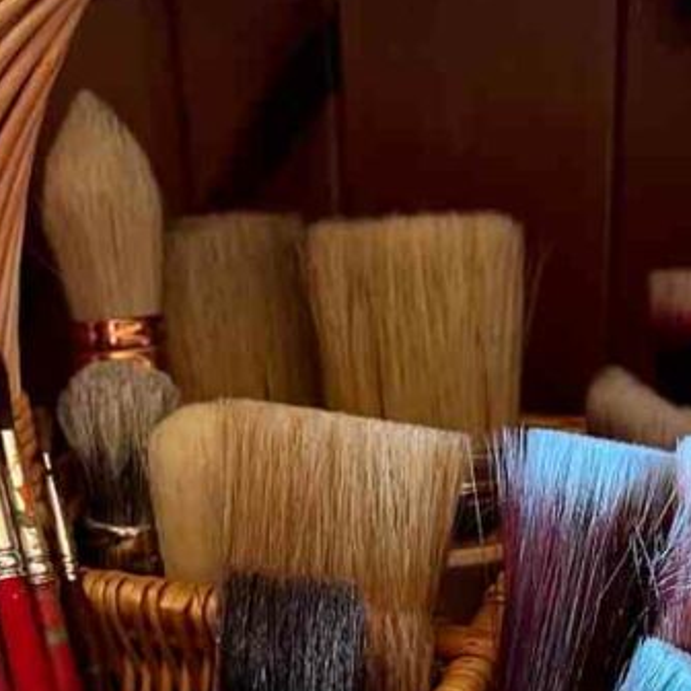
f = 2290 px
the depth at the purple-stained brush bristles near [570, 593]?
49.4 centimetres
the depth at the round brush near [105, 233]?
57.6 centimetres
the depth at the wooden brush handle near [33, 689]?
52.5 centimetres
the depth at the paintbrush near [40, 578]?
52.7 centimetres
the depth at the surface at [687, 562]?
48.5 centimetres
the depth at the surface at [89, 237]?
57.6 centimetres
